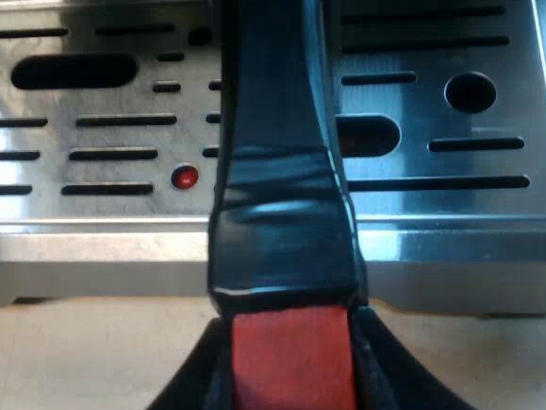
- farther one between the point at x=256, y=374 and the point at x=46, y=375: the point at x=46, y=375
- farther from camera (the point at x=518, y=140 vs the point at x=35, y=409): the point at x=35, y=409
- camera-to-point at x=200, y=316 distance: 26.0 cm
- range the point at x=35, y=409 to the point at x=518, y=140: 22.8 cm
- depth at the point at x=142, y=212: 22.2 cm
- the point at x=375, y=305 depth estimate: 25.2 cm
